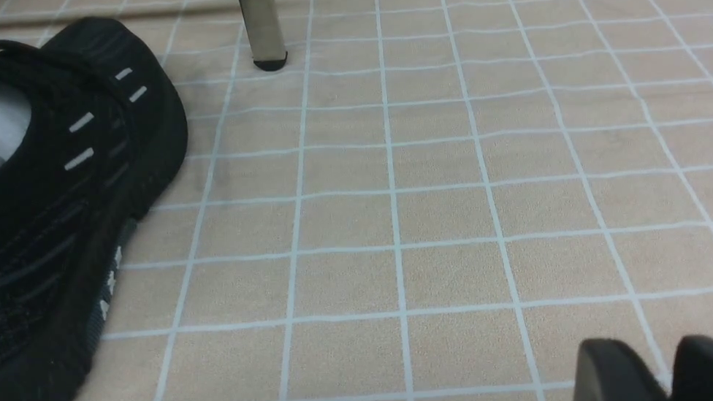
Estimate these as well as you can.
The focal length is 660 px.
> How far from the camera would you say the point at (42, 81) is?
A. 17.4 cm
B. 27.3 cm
B
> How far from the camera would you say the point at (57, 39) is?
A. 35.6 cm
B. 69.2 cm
A
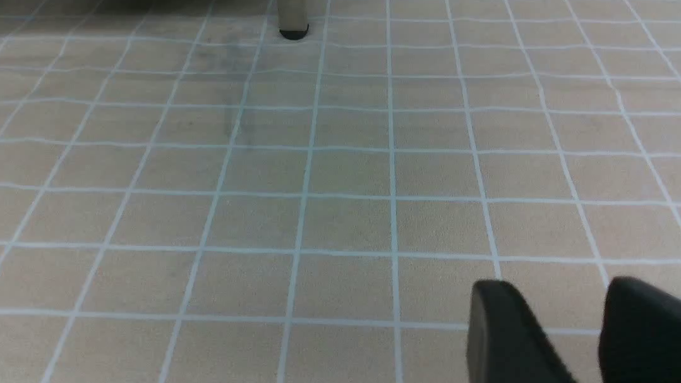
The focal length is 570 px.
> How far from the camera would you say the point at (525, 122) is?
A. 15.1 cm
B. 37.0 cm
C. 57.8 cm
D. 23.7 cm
B
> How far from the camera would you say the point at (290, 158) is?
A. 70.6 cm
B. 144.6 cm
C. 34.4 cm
C
